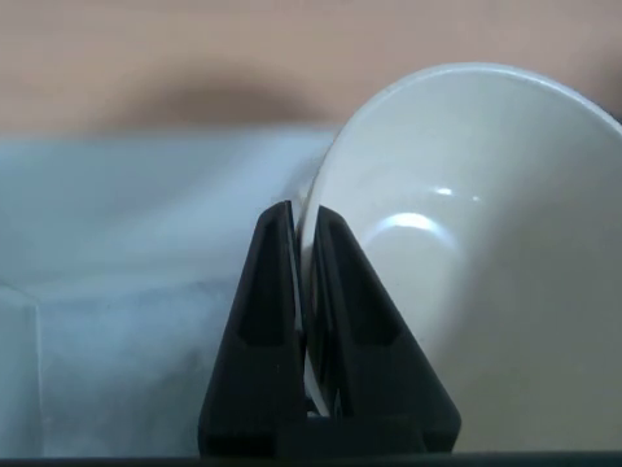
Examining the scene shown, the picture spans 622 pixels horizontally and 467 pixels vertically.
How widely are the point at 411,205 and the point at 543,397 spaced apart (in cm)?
8.5

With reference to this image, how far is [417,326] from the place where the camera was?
6.83 inches

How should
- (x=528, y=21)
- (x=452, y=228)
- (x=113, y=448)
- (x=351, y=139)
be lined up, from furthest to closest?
(x=113, y=448) → (x=528, y=21) → (x=452, y=228) → (x=351, y=139)

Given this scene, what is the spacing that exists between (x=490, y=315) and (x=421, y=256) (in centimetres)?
3.7

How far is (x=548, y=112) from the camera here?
0.155m

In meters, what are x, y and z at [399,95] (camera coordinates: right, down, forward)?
(0.027, -0.042, 0.134)

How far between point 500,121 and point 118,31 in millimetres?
155

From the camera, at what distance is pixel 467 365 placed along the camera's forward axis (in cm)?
17.3

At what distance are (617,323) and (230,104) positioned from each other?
16.9 centimetres

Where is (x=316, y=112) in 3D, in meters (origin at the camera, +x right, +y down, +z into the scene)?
(0.002, -0.055, 0.196)

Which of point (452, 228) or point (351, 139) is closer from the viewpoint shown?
point (351, 139)

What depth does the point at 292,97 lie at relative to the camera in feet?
0.634

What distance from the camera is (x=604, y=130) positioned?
15.7 centimetres

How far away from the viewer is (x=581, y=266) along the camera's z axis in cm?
17.3

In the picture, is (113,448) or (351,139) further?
(113,448)

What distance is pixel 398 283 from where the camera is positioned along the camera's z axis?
0.172 m

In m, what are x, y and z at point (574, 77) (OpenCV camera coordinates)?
(0.160, -0.095, 0.277)

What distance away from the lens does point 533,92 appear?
0.491 feet

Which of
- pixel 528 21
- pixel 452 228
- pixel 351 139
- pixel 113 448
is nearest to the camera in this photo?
pixel 351 139

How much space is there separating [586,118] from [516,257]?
56 mm

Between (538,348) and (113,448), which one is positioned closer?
(538,348)

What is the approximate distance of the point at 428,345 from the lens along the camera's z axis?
174mm

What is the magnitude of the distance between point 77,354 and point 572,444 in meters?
0.862
